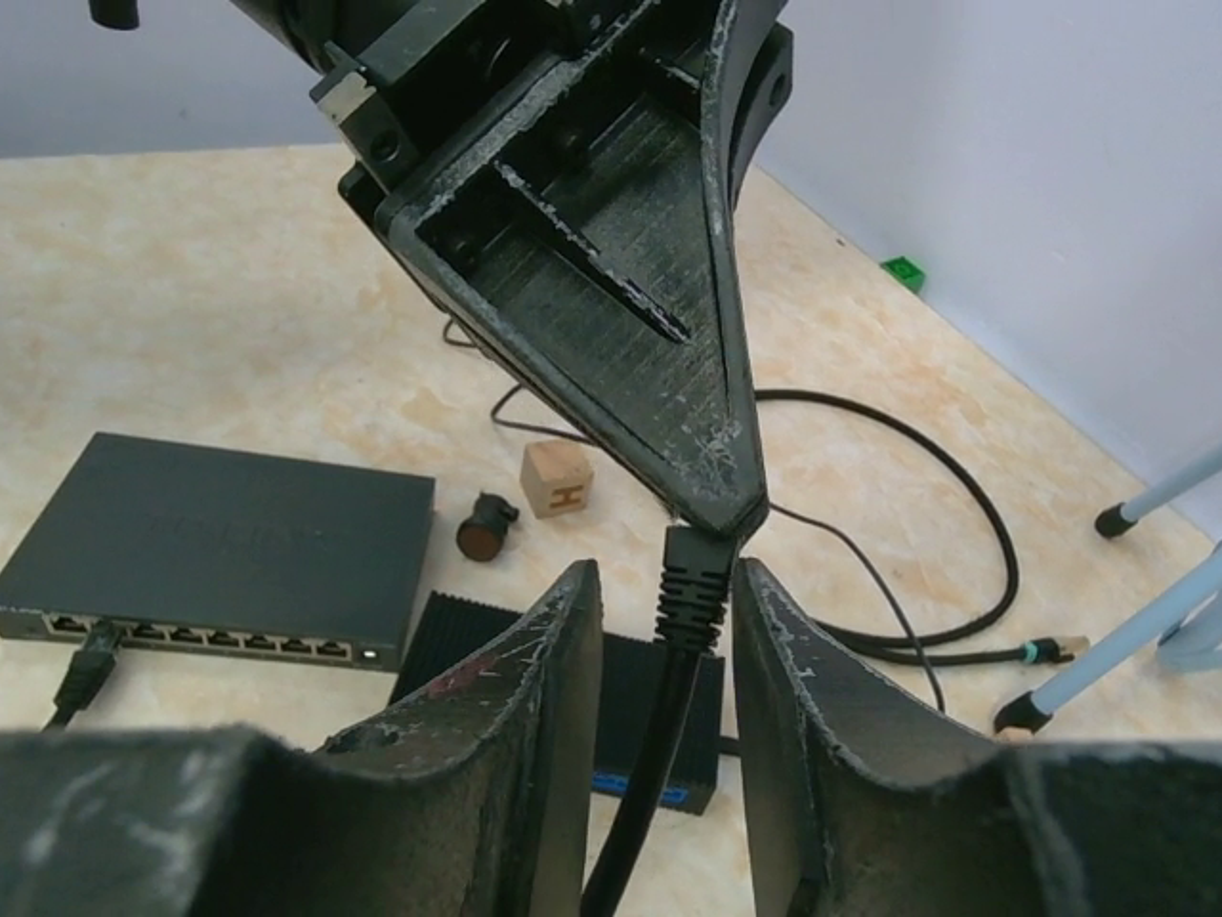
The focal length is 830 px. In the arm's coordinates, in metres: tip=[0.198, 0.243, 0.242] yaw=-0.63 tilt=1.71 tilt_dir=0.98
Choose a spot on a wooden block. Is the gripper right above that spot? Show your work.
Wooden block: at (558, 472)
Where the gripper would land: (669, 578)
Error right in the picture ≈ -0.015 m
Error up in the picture ≈ 0.230 m
Picture right, in the arm's axes = (cos(yaw), sin(yaw)) = (cos(-0.63), sin(-0.63)) = (0.808, -0.589)
Picture up, in the arm's axes = (-sin(yaw), cos(yaw)) = (0.589, 0.808)
Move = error right × picture right + error up × picture up = -0.015 × (0.808, -0.589) + 0.230 × (0.589, 0.808) = (0.123, 0.195) m
New position = tip + move = (0.198, 0.243) + (0.123, 0.195) = (0.321, 0.438) m
Length of the move = √(0.123² + 0.195²) = 0.231 m
Lined up (within 0.02 m)? 0.231 ≥ 0.02, so no
